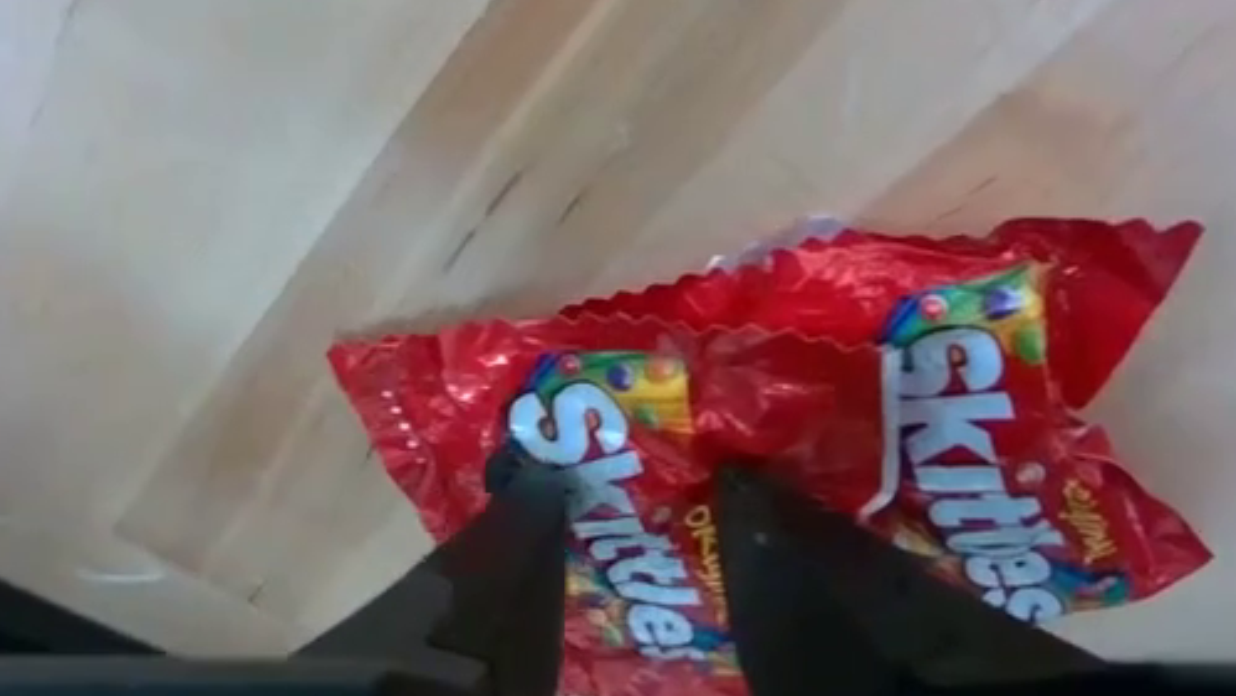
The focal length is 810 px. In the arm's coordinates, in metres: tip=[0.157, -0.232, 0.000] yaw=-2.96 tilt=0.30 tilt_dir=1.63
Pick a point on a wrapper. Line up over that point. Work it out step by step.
Wrapper: pixel (637, 548)
Where the gripper would land: (645, 491)
Offset right in the picture ≈ -0.001 m
Offset up in the picture ≈ -0.002 m
Picture right, in the arm's axes = (cos(yaw), sin(yaw)) = (cos(-2.96), sin(-2.96)) = (-0.984, -0.181)
Picture up, in the arm's axes = (-sin(yaw), cos(yaw)) = (0.181, -0.984)
Move = offset right * picture right + offset up * picture up = -0.001 * (-0.984, -0.181) + (-0.002) * (0.181, -0.984) = (0.001, 0.002) m
Goal = tip + move = (0.157, -0.232) + (0.001, 0.002) = (0.158, -0.230) m
Distance to move = sqrt(0.001^2 + 0.002^2) = 0.002 m
Lined up before the move (within 0.02 m)? 0.002 < 0.02, so yes
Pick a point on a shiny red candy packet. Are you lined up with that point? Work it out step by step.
Shiny red candy packet: pixel (962, 444)
Where the gripper would land: (645, 491)
Offset right in the picture ≈ 0.035 m
Offset up in the picture ≈ 0.017 m
Picture right, in the arm's axes = (cos(yaw), sin(yaw)) = (cos(-2.96), sin(-2.96)) = (-0.984, -0.181)
Picture up, in the arm's axes = (-sin(yaw), cos(yaw)) = (0.181, -0.984)
Move = offset right * picture right + offset up * picture up = 0.035 * (-0.984, -0.181) + 0.017 * (0.181, -0.984) = (-0.031, -0.023) m
Goal = tip + move = (0.157, -0.232) + (-0.031, -0.023) = (0.126, -0.255) m
Distance to move = sqrt((-0.031)^2 + (-0.023)^2) = 0.039 m
Lined up (within 0.02 m)? 0.039 >= 0.02, so no
